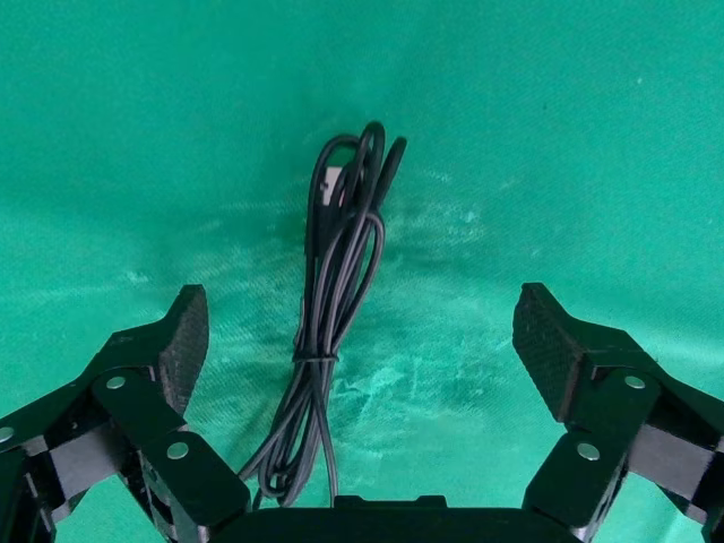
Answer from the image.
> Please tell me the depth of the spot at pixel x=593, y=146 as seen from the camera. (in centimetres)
17.1cm from the camera.
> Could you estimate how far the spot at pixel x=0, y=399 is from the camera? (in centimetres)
Its depth is about 16.0cm.
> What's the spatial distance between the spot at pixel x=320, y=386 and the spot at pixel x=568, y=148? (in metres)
About 0.115m, straight-line.
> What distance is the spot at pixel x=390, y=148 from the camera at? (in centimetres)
Looks like 15.1cm.
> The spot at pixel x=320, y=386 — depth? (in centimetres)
Looks like 16.4cm.
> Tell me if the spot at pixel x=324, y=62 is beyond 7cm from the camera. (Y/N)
Y
